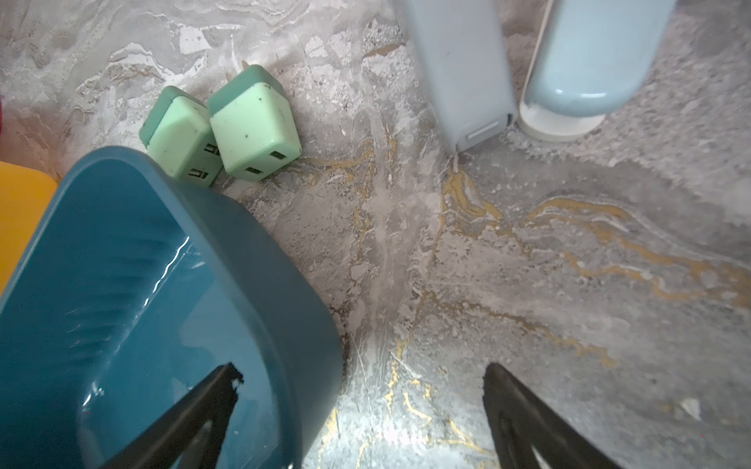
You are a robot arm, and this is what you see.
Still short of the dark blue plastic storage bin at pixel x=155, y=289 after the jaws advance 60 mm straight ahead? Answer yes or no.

Yes.

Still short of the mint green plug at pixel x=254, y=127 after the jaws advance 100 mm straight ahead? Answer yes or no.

No.

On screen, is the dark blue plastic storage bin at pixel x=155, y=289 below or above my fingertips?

Above.

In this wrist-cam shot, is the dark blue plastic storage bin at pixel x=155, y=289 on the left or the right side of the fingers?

Left.

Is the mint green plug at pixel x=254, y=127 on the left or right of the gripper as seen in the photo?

Left.

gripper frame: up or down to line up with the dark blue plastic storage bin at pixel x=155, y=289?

Down.

